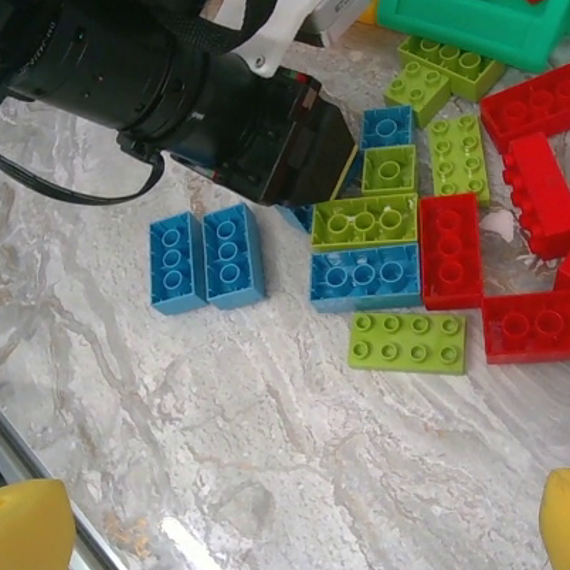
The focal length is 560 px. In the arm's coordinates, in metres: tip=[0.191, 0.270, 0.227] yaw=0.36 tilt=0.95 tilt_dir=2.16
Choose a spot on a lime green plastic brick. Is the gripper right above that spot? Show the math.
Lime green plastic brick: at (387, 341)
Going straight down, the gripper lands at: (439, 543)
Error right in the image: about -0.014 m
Error up in the image: about 0.105 m
Image right, in the arm's axes = (cos(yaw), sin(yaw)) = (cos(0.36), sin(0.36)) = (0.936, 0.352)
Image up, in the arm's axes = (-sin(yaw), cos(yaw)) = (-0.352, 0.936)
Move = error right * image right + error up * image up = -0.014 * (0.936, 0.352) + 0.105 * (-0.352, 0.936) = (-0.050, 0.093) m
New position = tip + move = (0.191, 0.270) + (-0.050, 0.093) = (0.141, 0.363) m
Length of the move = sqrt((-0.050)^2 + 0.093^2) = 0.106 m
Lined up (within 0.02 m)? 0.106 >= 0.02, so no
